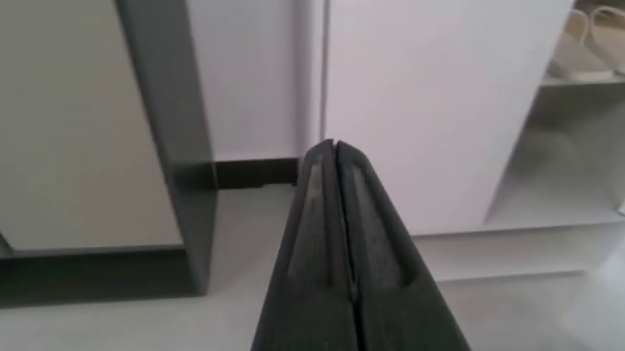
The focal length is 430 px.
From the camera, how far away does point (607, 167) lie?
26.45 inches

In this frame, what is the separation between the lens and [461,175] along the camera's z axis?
0.564 meters

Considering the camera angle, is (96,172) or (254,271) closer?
(96,172)

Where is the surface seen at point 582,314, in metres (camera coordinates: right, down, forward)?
(0.437, 0.226, 0.699)

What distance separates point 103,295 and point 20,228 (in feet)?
0.569

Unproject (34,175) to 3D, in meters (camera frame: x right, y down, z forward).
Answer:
(-0.323, 0.000, 0.485)

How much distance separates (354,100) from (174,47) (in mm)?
254

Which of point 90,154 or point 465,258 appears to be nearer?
point 90,154

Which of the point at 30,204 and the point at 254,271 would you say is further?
the point at 254,271

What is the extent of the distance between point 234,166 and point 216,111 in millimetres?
128

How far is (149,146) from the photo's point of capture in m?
0.474

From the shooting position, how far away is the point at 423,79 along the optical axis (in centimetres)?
46.0

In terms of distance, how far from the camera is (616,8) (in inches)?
25.45

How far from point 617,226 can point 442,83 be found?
43.5 centimetres

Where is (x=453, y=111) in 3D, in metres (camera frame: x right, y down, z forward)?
(0.160, -0.073, 0.492)

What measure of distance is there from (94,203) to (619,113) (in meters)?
0.753

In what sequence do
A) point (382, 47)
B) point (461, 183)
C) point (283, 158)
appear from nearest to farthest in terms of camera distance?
point (382, 47) → point (461, 183) → point (283, 158)

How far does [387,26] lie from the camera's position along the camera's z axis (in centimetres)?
41.6

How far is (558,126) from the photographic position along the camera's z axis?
779 millimetres

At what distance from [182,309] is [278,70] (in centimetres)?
41.9

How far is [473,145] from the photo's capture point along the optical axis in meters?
0.530

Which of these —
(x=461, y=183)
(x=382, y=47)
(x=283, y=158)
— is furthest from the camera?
(x=283, y=158)

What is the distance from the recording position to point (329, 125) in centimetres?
48.2
